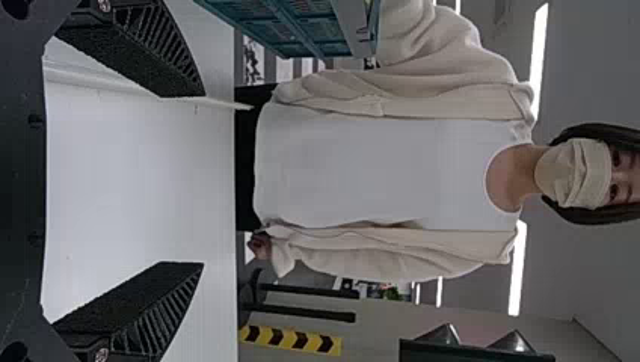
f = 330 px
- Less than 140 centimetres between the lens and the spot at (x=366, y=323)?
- nope
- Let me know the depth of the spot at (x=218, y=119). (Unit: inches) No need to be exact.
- 24 inches
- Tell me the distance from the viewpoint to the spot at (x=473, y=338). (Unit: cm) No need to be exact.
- 248 centimetres
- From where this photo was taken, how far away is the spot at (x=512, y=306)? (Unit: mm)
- 3868 millimetres
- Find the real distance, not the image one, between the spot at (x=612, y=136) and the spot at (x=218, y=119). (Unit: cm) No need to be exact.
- 72 centimetres
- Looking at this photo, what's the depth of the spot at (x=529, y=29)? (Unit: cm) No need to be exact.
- 393 centimetres
